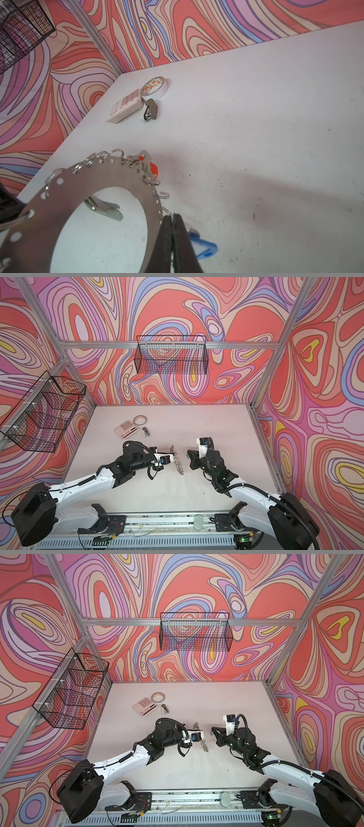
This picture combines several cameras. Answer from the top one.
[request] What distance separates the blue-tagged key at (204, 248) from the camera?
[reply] About 20.2 cm
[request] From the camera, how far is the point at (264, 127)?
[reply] About 27.2 cm
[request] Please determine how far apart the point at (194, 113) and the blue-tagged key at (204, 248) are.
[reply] About 24.8 cm
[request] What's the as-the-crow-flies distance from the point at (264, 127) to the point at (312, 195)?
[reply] About 11.3 cm
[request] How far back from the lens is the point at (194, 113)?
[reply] About 36.4 cm
